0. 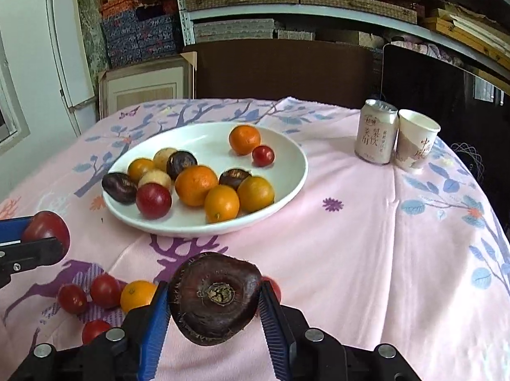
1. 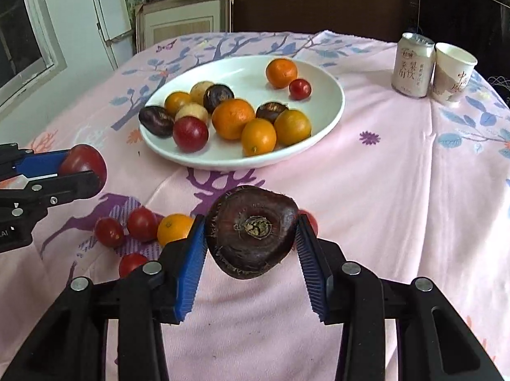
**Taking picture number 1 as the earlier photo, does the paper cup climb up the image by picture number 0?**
no

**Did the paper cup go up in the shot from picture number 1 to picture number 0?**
no

